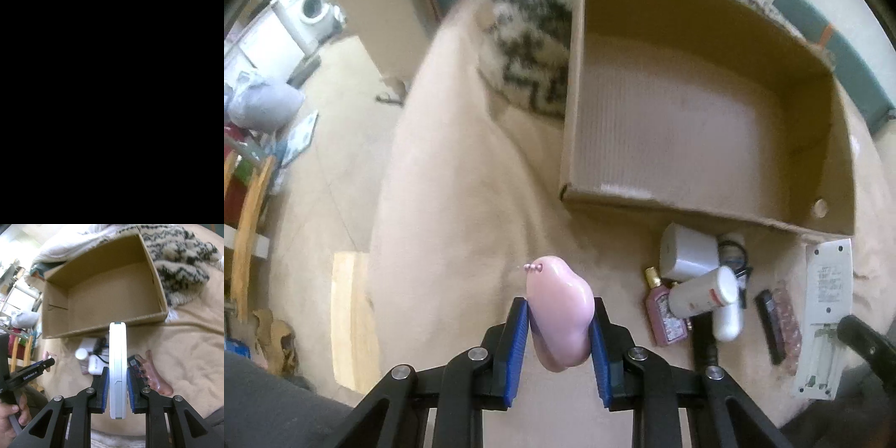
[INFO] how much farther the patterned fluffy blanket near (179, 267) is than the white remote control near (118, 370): 51 mm
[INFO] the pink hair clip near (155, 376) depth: 172 mm
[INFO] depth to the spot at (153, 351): 199 mm
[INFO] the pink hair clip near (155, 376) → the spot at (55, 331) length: 280 mm
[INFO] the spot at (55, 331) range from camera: 277 mm
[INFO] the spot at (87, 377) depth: 244 mm
